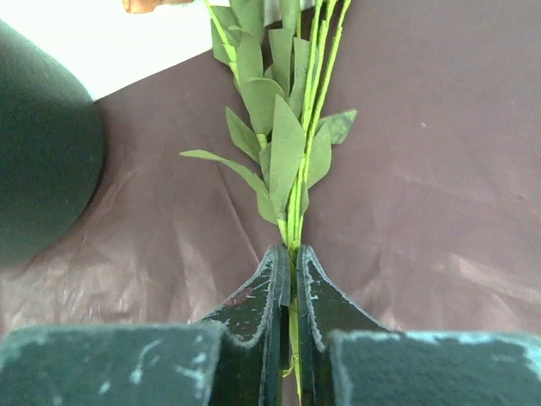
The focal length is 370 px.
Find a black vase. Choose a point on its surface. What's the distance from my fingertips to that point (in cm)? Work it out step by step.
Where the fingertips would meet: at (293, 253), depth: about 14.9 cm
Black vase: at (21, 130), depth: about 11.6 cm
Ahead = object depth - fingertip depth = 11.6 - 14.9 = -3.3 cm
Right of the fingertips: about -8.5 cm
Down from the fingertips: about -4.3 cm
Total distance = sqrt(ahead^2 + right^2 + down^2) = sqrt((-3.3)^2 + (-8.5)^2 + (-4.3)^2) = 10.1 cm
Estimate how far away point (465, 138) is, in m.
0.170
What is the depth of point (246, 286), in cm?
10.0
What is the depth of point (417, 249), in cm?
16.1
